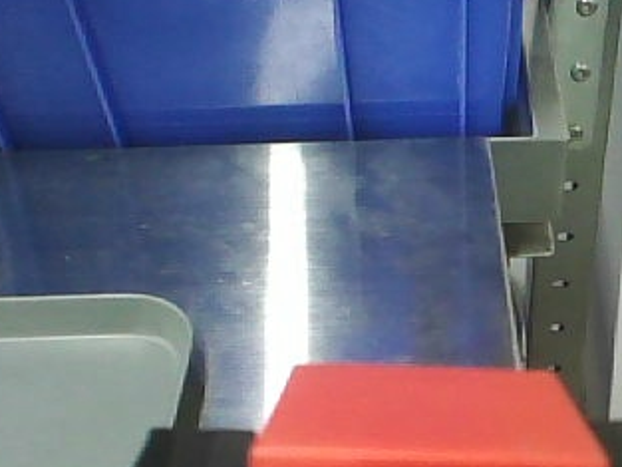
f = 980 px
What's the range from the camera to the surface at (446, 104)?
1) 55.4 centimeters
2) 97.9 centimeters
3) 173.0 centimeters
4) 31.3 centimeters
1) 55.4 centimeters
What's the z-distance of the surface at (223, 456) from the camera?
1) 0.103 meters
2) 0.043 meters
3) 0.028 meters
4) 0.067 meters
1) 0.103 meters
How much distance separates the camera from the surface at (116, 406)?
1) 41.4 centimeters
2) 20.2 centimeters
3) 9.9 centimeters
1) 41.4 centimeters
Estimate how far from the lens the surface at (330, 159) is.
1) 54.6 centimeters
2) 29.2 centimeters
1) 54.6 centimeters
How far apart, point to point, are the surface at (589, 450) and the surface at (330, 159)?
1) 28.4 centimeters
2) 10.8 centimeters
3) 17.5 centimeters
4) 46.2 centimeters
4) 46.2 centimeters
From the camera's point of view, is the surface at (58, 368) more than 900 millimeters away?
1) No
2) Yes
1) No
